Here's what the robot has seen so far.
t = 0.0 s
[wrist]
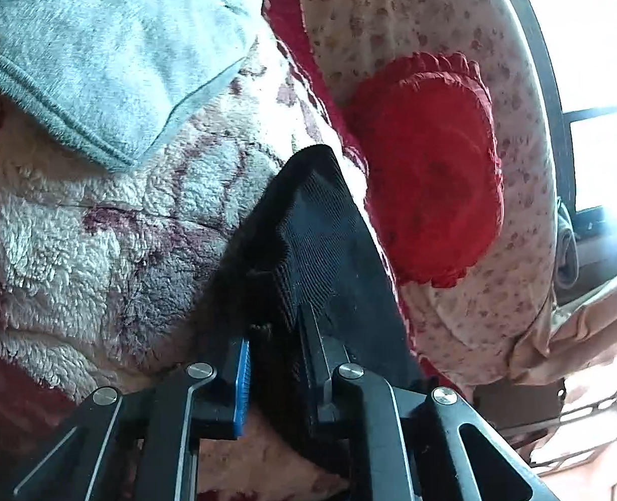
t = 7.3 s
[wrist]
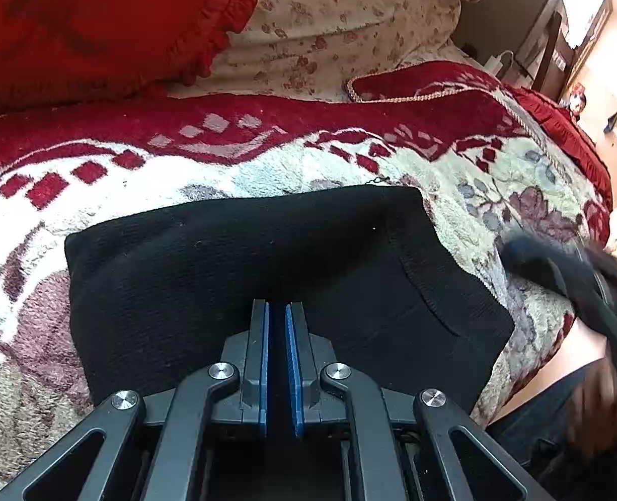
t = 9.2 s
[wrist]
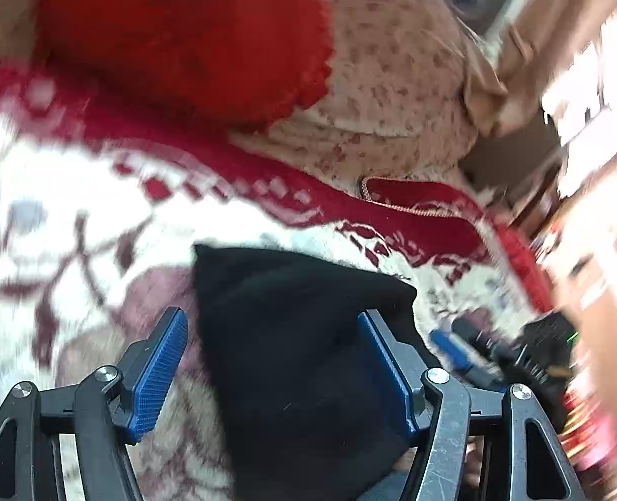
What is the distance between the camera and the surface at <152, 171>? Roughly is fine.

From the lens, the surface at <152, 171> is about 207 mm away.

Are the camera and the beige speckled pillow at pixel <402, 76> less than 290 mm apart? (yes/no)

no

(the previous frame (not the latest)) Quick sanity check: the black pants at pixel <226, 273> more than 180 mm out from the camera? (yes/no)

no

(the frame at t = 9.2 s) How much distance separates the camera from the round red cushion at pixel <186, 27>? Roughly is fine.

The distance between the camera and the round red cushion at pixel <186, 27> comes out to 245 mm.

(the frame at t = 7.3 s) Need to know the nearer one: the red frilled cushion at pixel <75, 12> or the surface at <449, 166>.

Of the red frilled cushion at pixel <75, 12> and the surface at <449, 166>, the shallower in depth is the red frilled cushion at pixel <75, 12>.

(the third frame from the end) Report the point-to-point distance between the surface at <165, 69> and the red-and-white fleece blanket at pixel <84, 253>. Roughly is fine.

The direct distance between the surface at <165, 69> and the red-and-white fleece blanket at pixel <84, 253> works out to 74 mm.

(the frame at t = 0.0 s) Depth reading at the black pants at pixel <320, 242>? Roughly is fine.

The black pants at pixel <320, 242> have a depth from the camera of 160 mm.

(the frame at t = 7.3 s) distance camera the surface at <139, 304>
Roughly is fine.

Seen from the camera, the surface at <139, 304> lies at a depth of 89 mm.

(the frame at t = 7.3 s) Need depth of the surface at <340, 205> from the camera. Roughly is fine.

In camera coordinates, the surface at <340, 205> has a depth of 140 mm.

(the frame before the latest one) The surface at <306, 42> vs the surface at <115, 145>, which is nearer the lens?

Of the surface at <306, 42> and the surface at <115, 145>, nearest the camera position is the surface at <115, 145>.

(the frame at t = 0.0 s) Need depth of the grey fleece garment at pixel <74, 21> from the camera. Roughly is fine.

Along the camera's viewing axis, the grey fleece garment at pixel <74, 21> is 56 mm out.

